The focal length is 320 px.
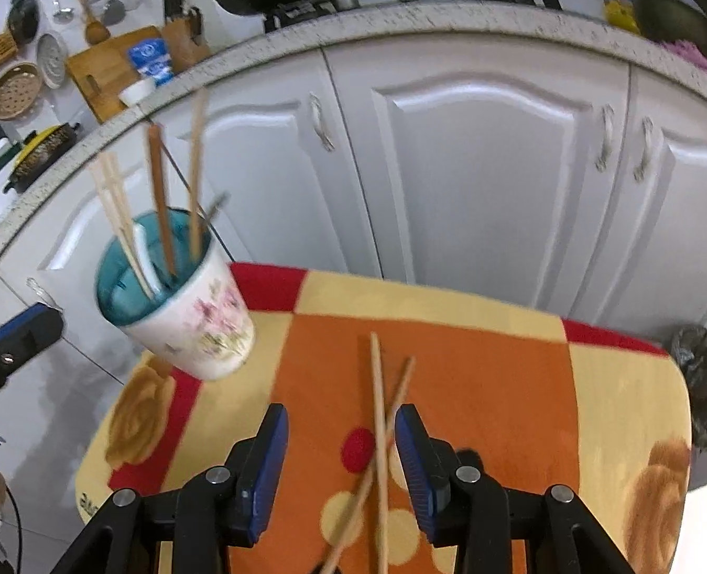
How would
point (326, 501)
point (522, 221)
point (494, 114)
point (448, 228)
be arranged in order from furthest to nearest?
1. point (448, 228)
2. point (522, 221)
3. point (494, 114)
4. point (326, 501)

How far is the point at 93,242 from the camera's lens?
0.499 m

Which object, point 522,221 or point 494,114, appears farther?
point 522,221

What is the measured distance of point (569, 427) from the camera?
0.616 feet

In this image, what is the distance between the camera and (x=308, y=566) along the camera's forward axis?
0.521 feet

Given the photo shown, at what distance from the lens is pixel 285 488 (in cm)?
20.4

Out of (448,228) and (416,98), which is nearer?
(416,98)

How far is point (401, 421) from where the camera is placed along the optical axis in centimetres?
11.2

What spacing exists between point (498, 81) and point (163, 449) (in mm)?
598

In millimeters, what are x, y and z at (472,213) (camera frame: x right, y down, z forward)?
(211, -134, 539)

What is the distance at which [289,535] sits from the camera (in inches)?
6.99

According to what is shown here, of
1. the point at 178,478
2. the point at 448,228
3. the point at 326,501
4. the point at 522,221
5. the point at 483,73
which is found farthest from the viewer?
the point at 448,228

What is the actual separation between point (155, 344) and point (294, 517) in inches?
6.90

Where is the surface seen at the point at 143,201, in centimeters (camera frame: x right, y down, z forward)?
(-47.1, -21.2, 60.7)

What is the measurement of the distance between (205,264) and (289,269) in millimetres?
151

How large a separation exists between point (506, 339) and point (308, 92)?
46.2 cm

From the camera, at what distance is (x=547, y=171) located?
41.8 cm

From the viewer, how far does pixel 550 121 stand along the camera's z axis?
35.9cm

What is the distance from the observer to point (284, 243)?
0.788m

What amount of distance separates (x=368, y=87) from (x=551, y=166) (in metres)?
0.300

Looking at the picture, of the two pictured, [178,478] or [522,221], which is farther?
[522,221]

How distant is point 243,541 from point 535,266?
64.7 cm

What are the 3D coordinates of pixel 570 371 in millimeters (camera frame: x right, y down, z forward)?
(182, 62, 217)
